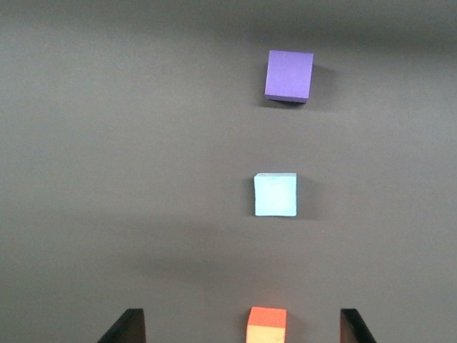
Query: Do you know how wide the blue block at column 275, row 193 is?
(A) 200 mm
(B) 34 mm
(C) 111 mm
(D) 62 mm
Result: (D)
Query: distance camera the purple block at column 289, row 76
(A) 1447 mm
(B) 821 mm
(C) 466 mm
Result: (C)
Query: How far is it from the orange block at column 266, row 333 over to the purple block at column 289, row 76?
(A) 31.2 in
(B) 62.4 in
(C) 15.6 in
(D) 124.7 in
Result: (C)
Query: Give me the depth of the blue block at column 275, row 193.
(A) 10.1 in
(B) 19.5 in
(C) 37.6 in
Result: (B)
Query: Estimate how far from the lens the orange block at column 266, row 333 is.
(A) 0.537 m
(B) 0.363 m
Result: (A)
